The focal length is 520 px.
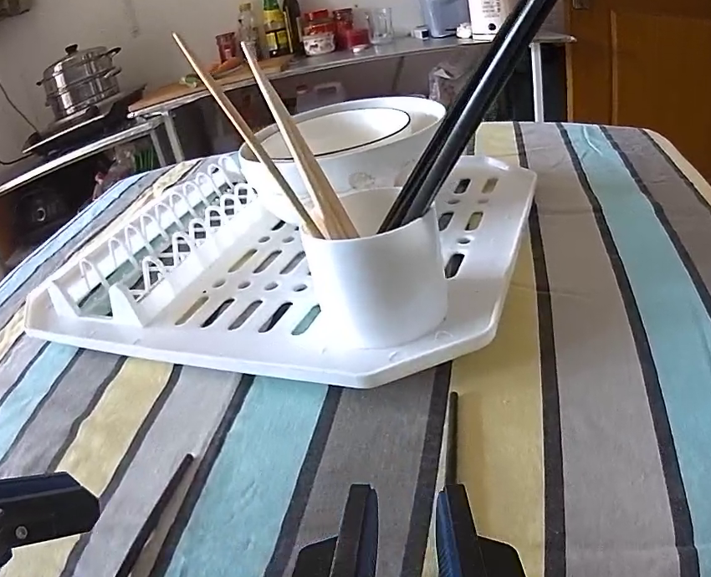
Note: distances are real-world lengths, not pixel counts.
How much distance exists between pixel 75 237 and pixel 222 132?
1.146m

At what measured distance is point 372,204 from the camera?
11.05 inches

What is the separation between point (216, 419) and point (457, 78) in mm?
1535

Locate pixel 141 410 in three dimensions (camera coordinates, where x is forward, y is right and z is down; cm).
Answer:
(27.0, -12.3, 6.5)

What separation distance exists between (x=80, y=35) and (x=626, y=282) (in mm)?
1966

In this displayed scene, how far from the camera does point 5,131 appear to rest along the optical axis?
1.504 m

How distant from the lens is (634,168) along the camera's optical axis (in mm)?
429

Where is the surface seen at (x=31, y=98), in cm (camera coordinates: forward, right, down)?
(160.9, -124.8, -78.3)

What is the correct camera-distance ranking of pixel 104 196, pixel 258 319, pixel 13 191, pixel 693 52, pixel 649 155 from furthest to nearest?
pixel 13 191 → pixel 693 52 → pixel 104 196 → pixel 649 155 → pixel 258 319

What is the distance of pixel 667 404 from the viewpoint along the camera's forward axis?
0.663 ft

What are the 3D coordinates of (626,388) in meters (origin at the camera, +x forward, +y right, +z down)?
(0.216, 0.127, 0.044)

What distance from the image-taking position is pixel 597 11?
1.223 metres

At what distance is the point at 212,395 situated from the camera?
0.268 metres

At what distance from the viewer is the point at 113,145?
1313mm

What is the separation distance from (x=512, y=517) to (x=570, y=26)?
148.5cm

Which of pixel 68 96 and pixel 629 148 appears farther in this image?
pixel 68 96

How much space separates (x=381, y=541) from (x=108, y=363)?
23.0cm

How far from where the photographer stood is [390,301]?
24.3 centimetres

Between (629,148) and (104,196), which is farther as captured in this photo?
(104,196)

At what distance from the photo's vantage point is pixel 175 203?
540 mm

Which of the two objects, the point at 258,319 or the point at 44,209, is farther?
the point at 44,209

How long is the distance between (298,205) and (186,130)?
4.405 feet

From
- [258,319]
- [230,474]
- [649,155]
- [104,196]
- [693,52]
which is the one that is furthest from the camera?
[693,52]
